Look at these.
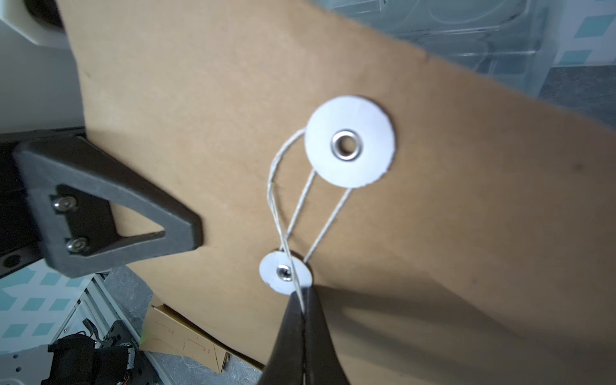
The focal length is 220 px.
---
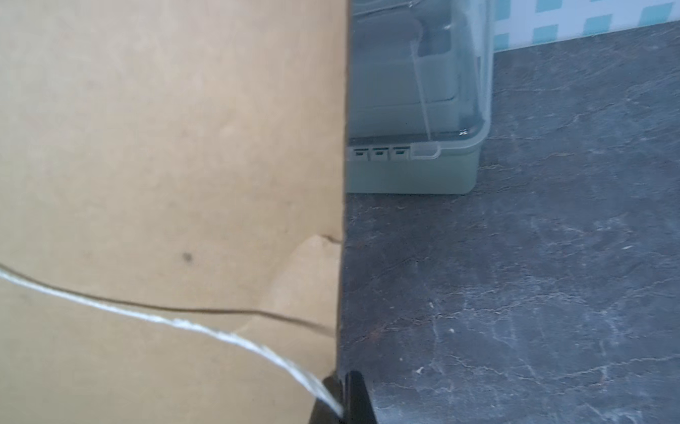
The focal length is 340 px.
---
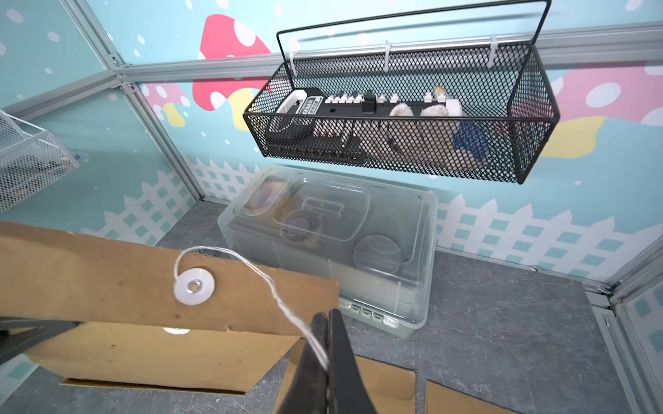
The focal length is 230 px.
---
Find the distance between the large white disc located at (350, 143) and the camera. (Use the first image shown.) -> about 58 millimeters
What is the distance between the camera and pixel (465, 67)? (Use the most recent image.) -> about 335 millimeters
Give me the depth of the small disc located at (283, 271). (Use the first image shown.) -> about 91 millimeters
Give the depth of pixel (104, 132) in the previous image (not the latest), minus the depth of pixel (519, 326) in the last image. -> -391 millimeters
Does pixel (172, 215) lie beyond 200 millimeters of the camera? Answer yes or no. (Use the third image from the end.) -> no
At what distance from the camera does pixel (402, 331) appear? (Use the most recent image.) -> about 425 millimeters
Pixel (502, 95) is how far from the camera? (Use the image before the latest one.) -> about 444 millimeters
